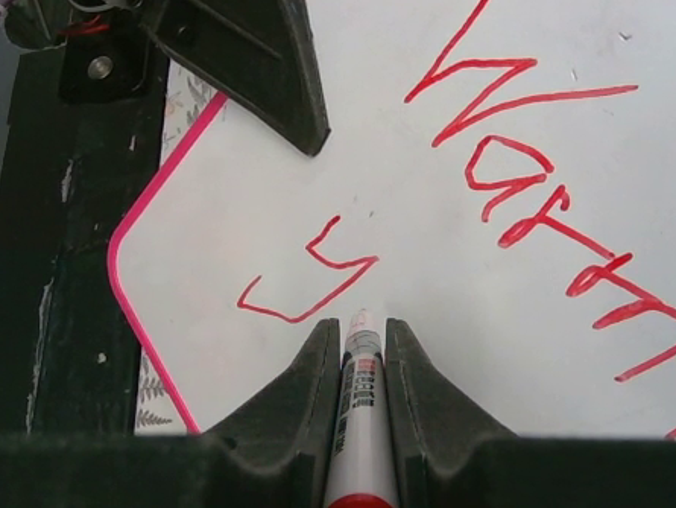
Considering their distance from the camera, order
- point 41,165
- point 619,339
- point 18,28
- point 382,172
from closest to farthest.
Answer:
point 619,339, point 382,172, point 41,165, point 18,28

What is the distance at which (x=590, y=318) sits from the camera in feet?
0.59

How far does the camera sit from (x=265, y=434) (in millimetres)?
82

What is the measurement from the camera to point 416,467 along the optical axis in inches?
2.60

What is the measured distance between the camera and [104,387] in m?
0.36

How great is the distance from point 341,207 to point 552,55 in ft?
0.30

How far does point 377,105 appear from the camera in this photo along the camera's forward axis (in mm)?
212

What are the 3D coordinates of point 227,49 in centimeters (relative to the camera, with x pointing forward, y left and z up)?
(22.9, 4.2, 7.8)

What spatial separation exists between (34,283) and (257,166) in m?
0.23

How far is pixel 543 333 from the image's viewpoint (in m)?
0.19

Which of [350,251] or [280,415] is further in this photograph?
[350,251]

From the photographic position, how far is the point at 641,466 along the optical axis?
3.3 cm

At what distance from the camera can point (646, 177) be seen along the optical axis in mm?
167

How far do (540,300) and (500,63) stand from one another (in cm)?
7.6

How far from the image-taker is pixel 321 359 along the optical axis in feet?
0.39

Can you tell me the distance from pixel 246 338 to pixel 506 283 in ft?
0.39

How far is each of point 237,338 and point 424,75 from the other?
13.7cm

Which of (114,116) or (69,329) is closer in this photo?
(69,329)

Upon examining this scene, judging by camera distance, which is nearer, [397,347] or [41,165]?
[397,347]

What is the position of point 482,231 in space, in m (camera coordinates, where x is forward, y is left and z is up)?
(0.196, -0.048, 0.007)

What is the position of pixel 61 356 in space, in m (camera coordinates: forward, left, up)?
(0.377, 0.171, -0.063)

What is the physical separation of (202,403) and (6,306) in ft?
0.64

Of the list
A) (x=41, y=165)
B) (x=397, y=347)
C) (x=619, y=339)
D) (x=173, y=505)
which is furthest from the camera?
(x=41, y=165)
